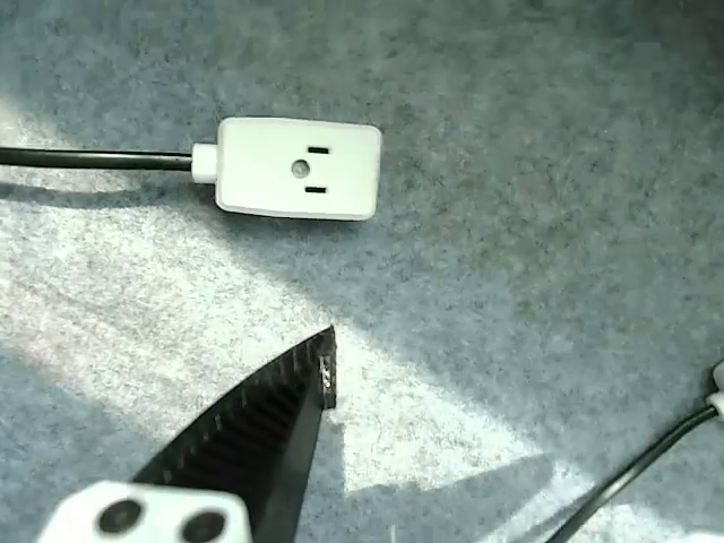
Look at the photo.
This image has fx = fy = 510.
Q: Set the gripper width for the white plug seen at [298, 169]: how wide is it? [m] Tell me briefly.
A: Just about 0.029 m.
Q: In the real world, how long is the white plug seen at [298, 169]? [m] Tell me briefly.
A: Roughly 0.056 m at its longest.
Q: I want to know how far the white plug seen at [298, 169] is from the camera. [m] Tell me briefly.
A: Looks like 0.156 m.
